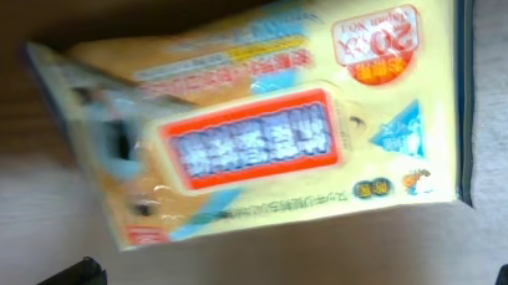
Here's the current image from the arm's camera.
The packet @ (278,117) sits 0.11 metres from the gripper's fingertips.
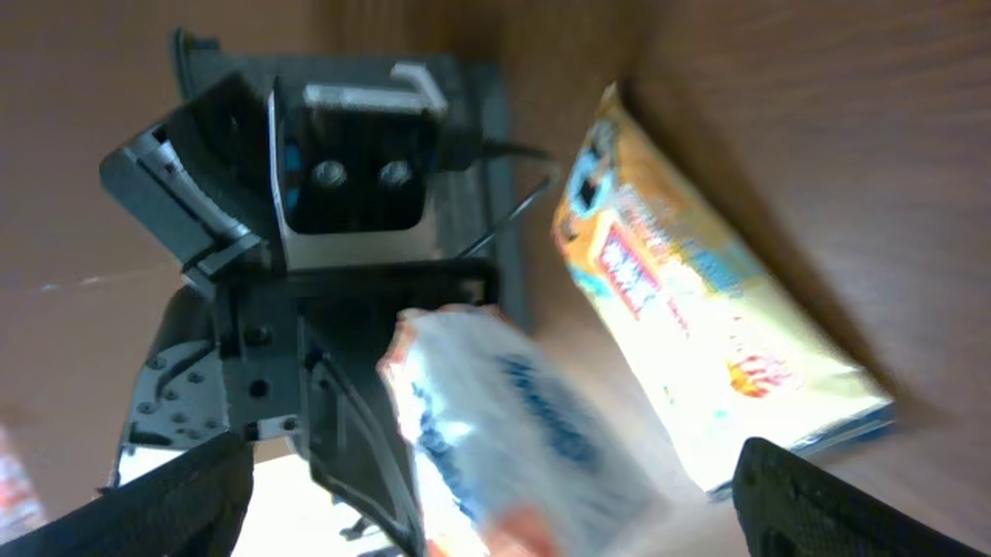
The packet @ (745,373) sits 0.19 metres from the gripper's fingertips.
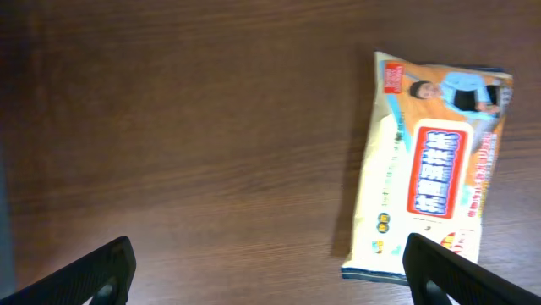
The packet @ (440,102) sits 0.24 metres from the gripper's fingertips.
